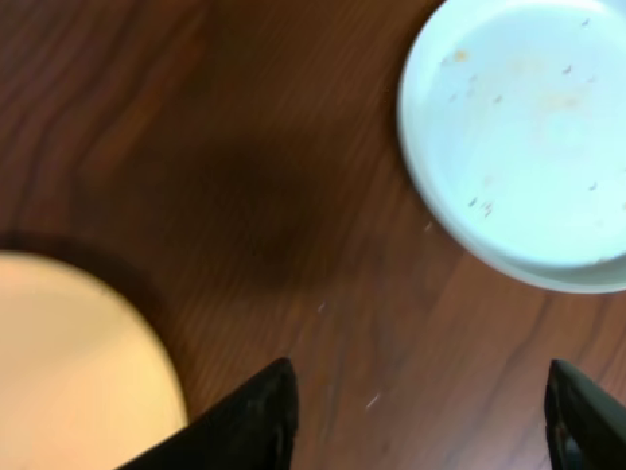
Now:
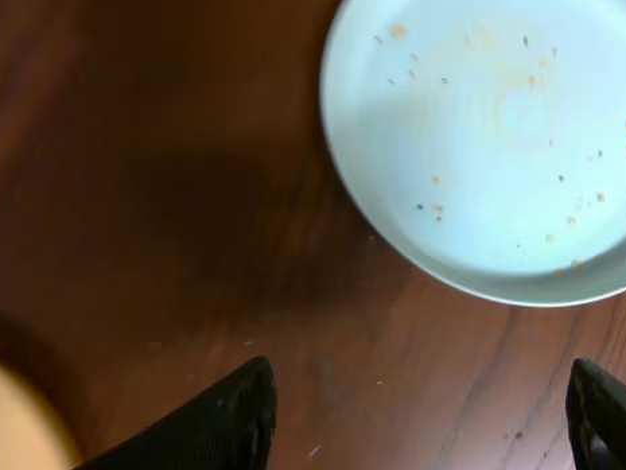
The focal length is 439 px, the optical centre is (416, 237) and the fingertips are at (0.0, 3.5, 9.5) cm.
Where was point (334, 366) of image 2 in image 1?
[392, 331]
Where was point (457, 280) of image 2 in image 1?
[501, 266]
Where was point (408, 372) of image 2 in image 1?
[455, 341]
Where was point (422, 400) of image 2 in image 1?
[465, 367]
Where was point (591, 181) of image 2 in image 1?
[619, 191]
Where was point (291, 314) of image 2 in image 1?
[359, 284]
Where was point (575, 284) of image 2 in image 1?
[600, 277]
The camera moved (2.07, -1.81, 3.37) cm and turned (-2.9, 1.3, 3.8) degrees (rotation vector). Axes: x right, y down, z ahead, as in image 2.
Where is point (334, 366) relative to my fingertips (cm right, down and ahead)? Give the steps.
Match in image 1: (392, 331)
Lens distortion: small
Corrected for the turn = (392, 331) rotated by (2.9, -1.3, -3.8) degrees = (388, 310)
Shift in y = 310 - 366 = -56 px
Pixels from centre = 310 - 237 = 73 px
Depth = (focal length * move down - pixels from centre * move ahead) / shift = (439 * (-1.81) - 73 * 3.37) / (-56) = (-794.59 - 246.01) / (-56) = -1040.6 / (-56) = 18.6 cm
Right of the camera = (x - centre x) * depth / focal length = (334 - 416) * 18.6 / 439 = -3.5 cm
Down from the camera = (y - centre y) * depth / focal length = (366 - 237) * 18.6 / 439 = 5.5 cm
From the fingertips = (right, down, depth) - fingertips = (-3.5, 5.5, 18.6) - (0.0, 3.5, 9.5) = (-3.5, 2.0, 9.1) cm
Is that point where the fingertips would close? no
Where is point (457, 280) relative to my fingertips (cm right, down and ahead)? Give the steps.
Match in image 1: (501, 266)
Lens distortion: small
Corrected for the turn = (501, 266) rotated by (2.9, -1.3, -3.8) degrees = (492, 238)
Shift in y = 238 - 280 = -42 px
Pixels from centre = 238 - 237 = 1 px
Depth = (focal length * move down - pixels from centre * move ahead) / shift = (439 * (-1.81) - 1 * 3.37) / (-42) = (-794.59 - 3.37) / (-42) = -797.96 / (-42) = 19.0 cm
Right of the camera = (x - centre x) * depth / focal length = (457 - 416) * 19.0 / 439 = 1.8 cm
Down from the camera = (y - centre y) * depth / focal length = (280 - 237) * 19.0 / 439 = 1.9 cm
From the fingertips = (right, down, depth) - fingertips = (1.8, 1.9, 19.0) - (0.0, 3.5, 9.5) = (1.8, -1.6, 9.5) cm
Is that point where the fingertips would close? no
